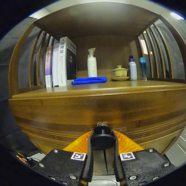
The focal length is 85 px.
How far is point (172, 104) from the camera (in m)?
0.137
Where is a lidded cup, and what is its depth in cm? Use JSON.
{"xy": [120, 72], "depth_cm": 35.7}
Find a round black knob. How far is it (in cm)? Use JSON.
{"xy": [103, 140], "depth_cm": 10.7}
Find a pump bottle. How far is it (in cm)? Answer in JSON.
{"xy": [92, 63], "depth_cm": 35.6}
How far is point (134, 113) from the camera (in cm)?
14.0
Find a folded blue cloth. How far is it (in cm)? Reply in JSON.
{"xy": [89, 80], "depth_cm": 33.6}
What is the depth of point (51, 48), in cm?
28.1
